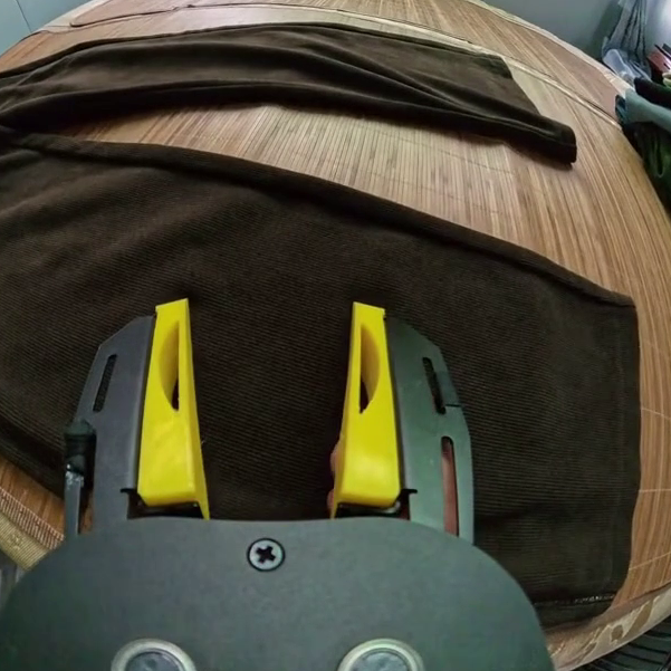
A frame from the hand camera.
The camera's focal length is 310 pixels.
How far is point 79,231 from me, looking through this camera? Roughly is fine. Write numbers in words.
eighteen centimetres

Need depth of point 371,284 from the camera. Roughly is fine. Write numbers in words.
twenty centimetres

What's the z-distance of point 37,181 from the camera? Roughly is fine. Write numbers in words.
nineteen centimetres

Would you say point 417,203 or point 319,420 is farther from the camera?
point 417,203

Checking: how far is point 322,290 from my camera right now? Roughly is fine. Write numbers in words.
nineteen centimetres

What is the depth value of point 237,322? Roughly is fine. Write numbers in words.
eighteen centimetres

